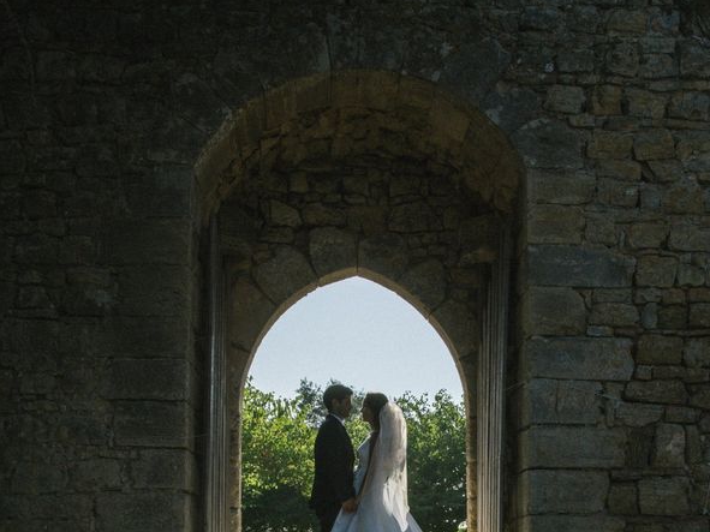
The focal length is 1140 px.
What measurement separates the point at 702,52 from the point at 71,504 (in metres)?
4.26

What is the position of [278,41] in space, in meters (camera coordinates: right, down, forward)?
(-0.43, -1.26, 6.43)

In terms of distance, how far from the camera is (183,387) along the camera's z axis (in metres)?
6.08

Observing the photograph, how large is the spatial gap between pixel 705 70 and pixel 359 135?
226cm

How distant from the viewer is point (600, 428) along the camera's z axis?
610cm

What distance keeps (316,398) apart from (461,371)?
1510 inches

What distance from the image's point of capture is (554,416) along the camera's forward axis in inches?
240

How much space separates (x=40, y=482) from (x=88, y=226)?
139 centimetres

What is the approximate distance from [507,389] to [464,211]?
1688mm

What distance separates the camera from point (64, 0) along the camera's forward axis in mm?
6440

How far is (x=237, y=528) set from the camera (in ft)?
26.6

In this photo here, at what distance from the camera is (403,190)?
8.11 metres

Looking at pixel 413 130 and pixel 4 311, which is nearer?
pixel 4 311

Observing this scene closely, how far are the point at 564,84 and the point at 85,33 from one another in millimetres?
2703

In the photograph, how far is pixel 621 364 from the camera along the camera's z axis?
6185mm

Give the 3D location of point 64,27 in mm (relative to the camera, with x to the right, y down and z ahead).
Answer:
(-1627, -1338, 6413)

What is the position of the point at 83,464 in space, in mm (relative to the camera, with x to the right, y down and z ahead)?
(-1417, 1034, 5982)

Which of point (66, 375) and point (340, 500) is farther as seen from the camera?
point (340, 500)

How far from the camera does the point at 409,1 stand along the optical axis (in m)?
6.50

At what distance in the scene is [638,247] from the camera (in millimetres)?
6328
